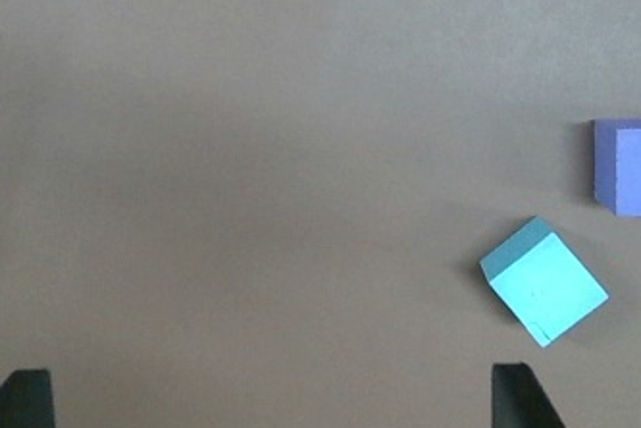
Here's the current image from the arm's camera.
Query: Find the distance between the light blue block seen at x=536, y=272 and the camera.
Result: Around 52.1 cm.
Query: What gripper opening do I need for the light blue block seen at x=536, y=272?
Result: 7.6 cm, roughly.
